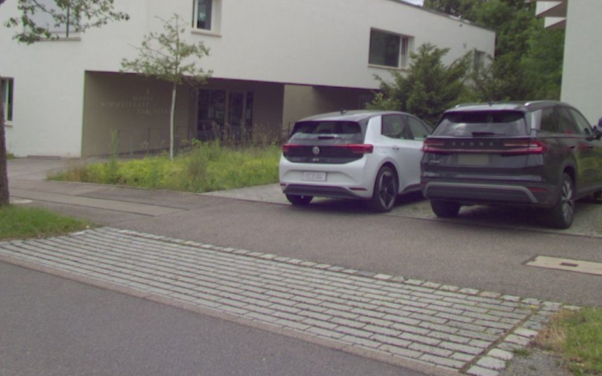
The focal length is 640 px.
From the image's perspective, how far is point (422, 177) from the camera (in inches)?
346

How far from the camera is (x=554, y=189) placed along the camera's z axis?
786cm

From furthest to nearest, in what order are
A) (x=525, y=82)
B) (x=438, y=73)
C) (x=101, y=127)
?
(x=525, y=82) > (x=101, y=127) > (x=438, y=73)

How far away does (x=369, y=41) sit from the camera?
31.0 m

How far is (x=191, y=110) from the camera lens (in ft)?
86.7

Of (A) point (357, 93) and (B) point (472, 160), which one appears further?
(A) point (357, 93)

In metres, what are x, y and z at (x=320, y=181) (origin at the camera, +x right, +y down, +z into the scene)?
(0.30, -0.11, 9.76)

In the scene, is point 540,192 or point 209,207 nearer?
point 540,192

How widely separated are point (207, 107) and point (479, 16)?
84.8 feet

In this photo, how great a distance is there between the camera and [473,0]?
5946 centimetres

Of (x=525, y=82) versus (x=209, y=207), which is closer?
(x=209, y=207)

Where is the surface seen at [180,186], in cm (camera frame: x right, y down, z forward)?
(-241, -5, 1278)

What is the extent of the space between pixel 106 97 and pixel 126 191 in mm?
10726

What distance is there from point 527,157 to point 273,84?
18.2 metres

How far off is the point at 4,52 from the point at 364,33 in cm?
1622

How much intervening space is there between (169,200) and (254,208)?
2.10 m

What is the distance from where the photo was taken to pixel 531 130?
7868 mm

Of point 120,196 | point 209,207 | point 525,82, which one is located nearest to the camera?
point 209,207

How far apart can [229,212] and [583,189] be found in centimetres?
526

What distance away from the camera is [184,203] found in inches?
451

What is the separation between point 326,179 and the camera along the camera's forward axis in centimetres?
955

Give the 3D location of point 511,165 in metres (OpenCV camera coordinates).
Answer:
(2.56, -0.28, 7.87)

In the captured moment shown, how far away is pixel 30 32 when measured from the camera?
8.70 metres
